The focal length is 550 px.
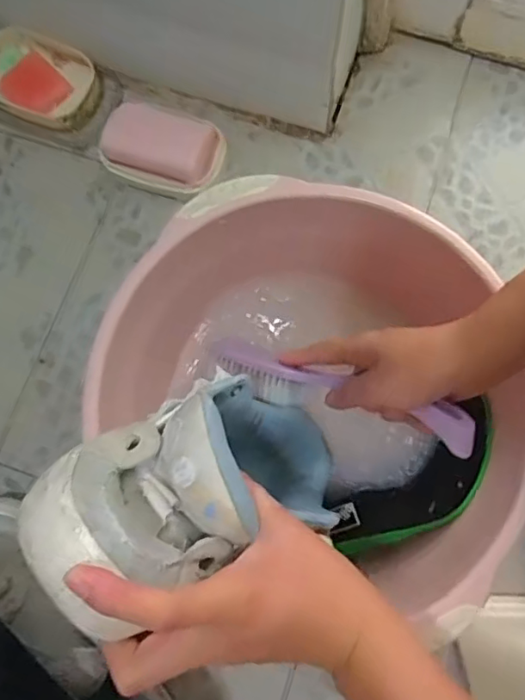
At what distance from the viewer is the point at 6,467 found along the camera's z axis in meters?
0.513

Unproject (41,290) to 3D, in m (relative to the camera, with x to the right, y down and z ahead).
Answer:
(-0.211, -0.058, 0.539)

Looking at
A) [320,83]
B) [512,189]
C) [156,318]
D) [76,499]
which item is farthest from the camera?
[512,189]

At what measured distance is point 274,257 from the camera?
0.467m

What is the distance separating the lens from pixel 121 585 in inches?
9.32

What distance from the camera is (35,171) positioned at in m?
0.565

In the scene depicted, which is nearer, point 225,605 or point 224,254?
point 225,605

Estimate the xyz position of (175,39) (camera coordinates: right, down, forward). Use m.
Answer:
(-0.079, -0.280, 0.487)

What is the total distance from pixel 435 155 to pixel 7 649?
54.6 centimetres

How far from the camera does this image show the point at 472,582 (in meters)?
0.353

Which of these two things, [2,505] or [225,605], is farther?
[2,505]

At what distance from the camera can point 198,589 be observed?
0.849 ft

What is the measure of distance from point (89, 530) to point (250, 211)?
0.251 meters

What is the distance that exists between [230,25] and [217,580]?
42.5 centimetres

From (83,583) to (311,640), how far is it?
0.122m

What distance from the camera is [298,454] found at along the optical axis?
1.433 ft

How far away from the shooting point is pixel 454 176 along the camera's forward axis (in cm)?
54.7

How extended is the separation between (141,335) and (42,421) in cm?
16.6

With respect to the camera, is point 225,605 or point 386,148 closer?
point 225,605

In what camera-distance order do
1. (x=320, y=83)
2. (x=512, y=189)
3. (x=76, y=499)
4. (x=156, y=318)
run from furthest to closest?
(x=512, y=189) → (x=320, y=83) → (x=156, y=318) → (x=76, y=499)

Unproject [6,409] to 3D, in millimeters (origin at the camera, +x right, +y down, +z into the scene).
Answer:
(-234, 53, 522)

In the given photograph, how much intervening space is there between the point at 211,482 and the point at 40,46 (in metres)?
0.519

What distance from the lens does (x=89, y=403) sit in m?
0.385
